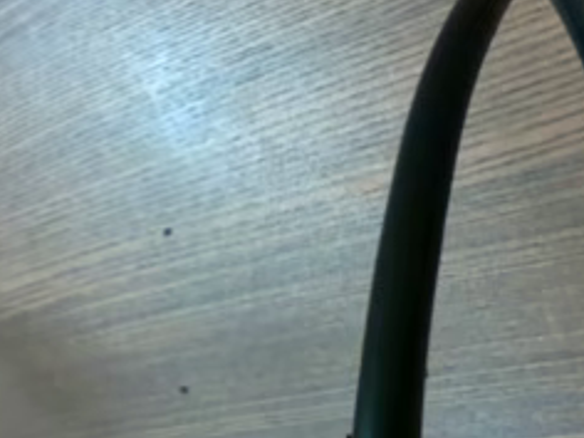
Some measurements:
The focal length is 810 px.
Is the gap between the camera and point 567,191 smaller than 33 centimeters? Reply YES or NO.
YES
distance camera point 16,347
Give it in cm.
35.1 centimeters or so.
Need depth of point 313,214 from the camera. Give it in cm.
Point 313,214 sits about 26.5 centimeters away.
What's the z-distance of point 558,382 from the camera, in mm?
Point 558,382 sits about 239 millimeters away.
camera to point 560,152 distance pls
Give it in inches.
Close to 8.7 inches.
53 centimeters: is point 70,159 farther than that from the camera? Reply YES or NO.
NO
